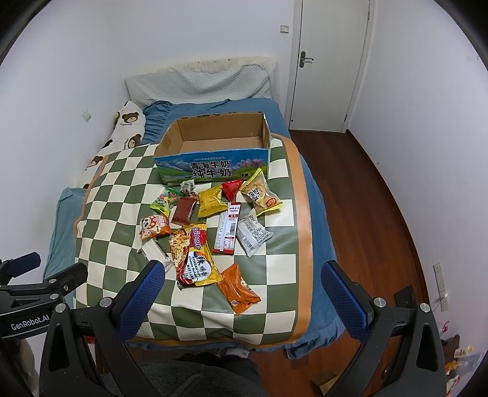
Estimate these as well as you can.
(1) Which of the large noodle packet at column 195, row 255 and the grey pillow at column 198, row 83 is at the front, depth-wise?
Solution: The large noodle packet
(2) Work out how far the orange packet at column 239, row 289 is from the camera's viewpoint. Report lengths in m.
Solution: 0.399m
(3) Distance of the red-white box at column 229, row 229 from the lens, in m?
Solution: 0.464m
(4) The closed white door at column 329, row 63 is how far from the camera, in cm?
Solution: 133.5cm
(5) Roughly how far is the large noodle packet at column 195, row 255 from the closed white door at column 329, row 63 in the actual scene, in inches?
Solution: 79.4in
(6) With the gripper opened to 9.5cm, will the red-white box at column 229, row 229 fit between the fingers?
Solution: Yes
